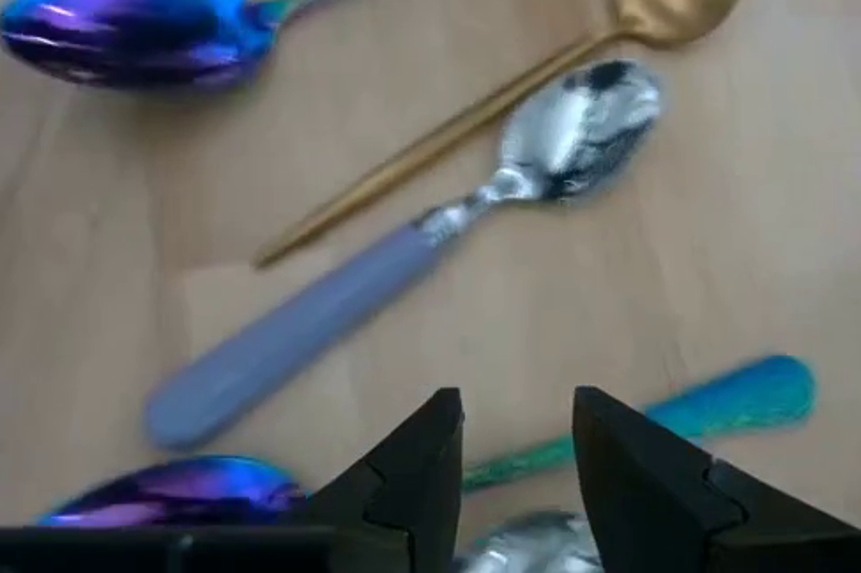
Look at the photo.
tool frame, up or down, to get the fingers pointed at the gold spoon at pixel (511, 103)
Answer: up
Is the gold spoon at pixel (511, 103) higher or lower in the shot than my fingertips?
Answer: higher
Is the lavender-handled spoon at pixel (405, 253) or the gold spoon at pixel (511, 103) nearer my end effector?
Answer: the lavender-handled spoon
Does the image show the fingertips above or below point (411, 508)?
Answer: above
